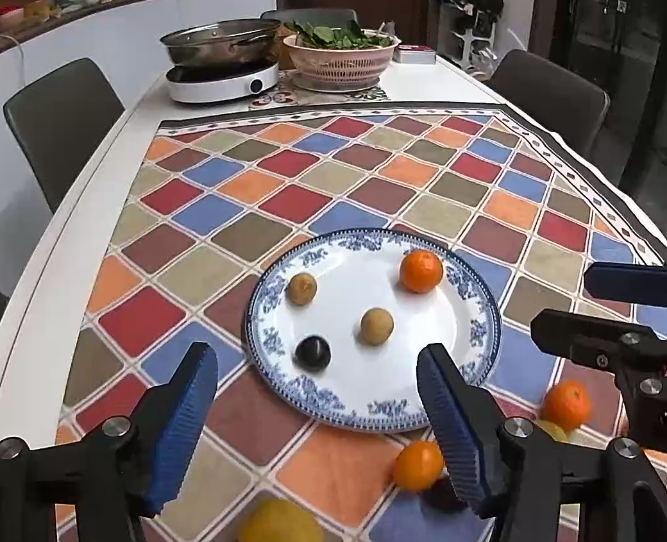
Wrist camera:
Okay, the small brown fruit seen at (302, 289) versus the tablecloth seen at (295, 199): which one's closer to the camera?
the small brown fruit
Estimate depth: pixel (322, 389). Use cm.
28.6 cm
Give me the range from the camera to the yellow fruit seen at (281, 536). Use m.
0.178 m
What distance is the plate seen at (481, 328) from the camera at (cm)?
32.4 cm
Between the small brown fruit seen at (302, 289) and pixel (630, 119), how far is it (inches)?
66.5 in
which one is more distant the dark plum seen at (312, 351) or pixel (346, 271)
pixel (346, 271)
